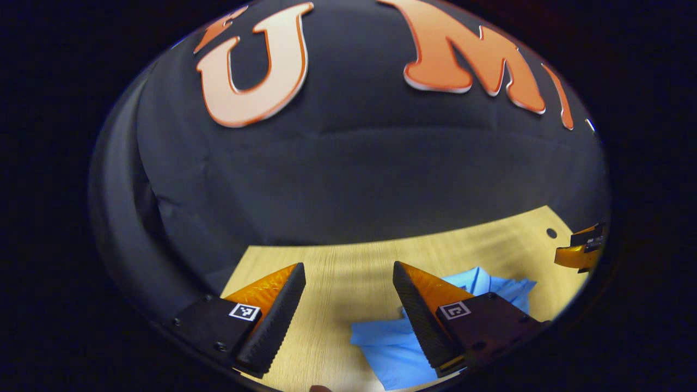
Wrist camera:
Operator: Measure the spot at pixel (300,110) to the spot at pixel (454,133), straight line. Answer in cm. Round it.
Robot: 26 cm.
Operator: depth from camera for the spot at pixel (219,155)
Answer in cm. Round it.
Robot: 30 cm.
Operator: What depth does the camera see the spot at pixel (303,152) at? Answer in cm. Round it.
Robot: 29 cm.
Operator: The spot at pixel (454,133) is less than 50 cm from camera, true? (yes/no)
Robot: Yes.
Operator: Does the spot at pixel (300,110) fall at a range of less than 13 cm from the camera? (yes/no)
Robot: No.
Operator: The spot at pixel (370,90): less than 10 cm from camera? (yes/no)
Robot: No.
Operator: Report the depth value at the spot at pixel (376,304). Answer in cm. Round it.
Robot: 28 cm.
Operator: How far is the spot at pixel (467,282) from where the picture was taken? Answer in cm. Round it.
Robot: 25 cm.
